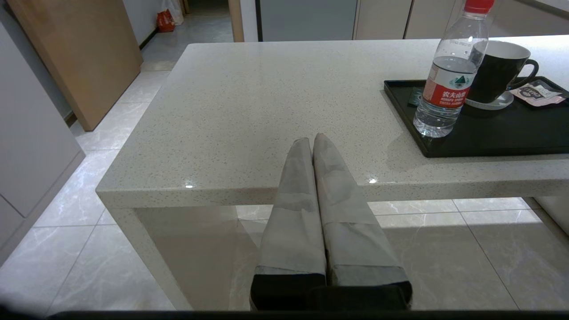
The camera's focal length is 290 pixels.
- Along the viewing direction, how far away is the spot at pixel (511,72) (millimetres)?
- About 534 millimetres.
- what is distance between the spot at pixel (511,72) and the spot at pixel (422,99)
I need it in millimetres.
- About 198 millimetres.
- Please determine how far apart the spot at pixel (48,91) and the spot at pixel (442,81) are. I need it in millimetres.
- About 2348 millimetres.
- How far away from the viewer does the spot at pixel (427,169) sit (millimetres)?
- About 454 millimetres.
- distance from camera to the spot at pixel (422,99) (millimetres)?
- About 493 millimetres.
